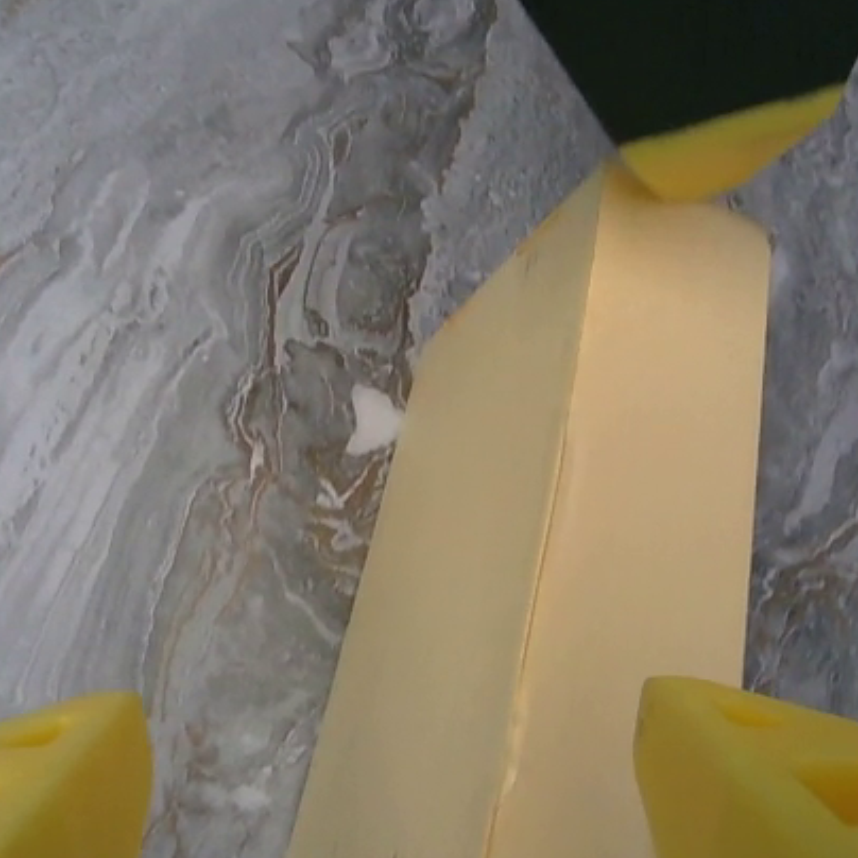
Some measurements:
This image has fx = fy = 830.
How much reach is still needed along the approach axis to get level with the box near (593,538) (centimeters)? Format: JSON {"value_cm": 4.6}
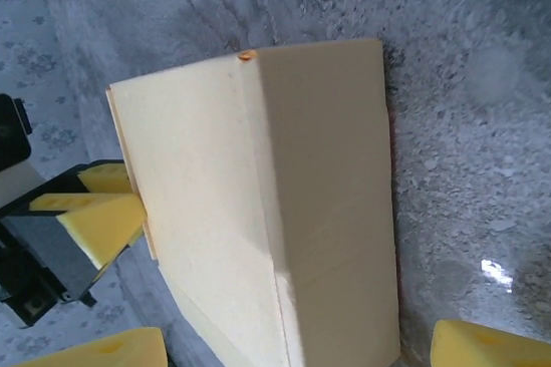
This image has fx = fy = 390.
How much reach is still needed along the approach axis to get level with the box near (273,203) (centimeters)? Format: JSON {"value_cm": 1.1}
